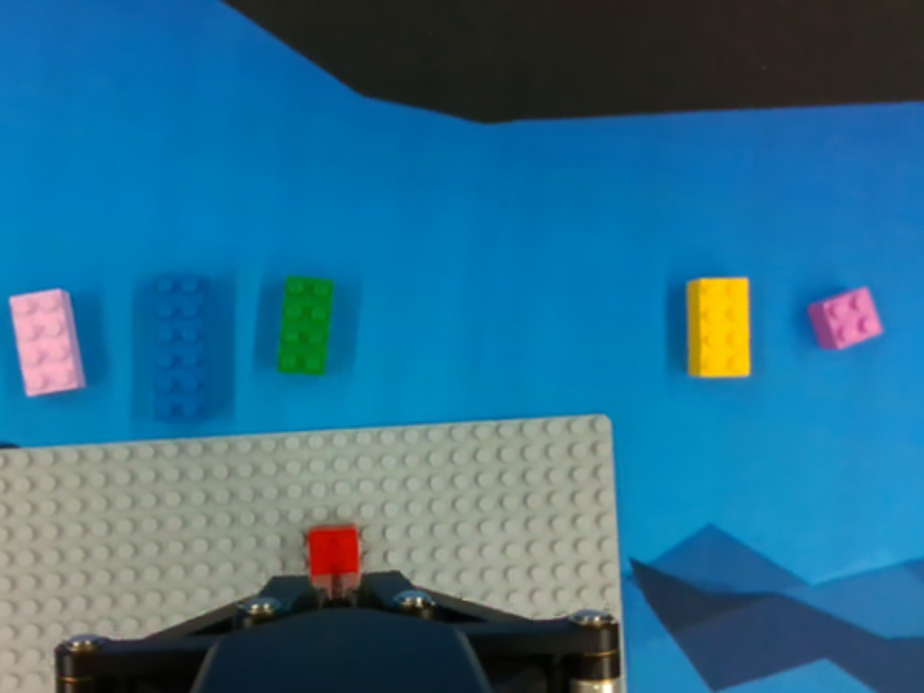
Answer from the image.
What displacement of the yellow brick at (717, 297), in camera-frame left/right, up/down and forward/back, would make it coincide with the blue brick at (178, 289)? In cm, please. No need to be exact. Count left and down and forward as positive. 18, 0, 0
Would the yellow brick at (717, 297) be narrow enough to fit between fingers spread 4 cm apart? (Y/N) Y
